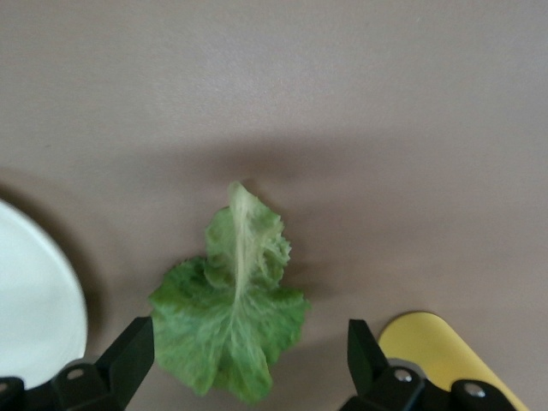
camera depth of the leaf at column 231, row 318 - 10 inches
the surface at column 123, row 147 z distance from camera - 9 inches
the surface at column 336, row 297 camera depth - 10 inches
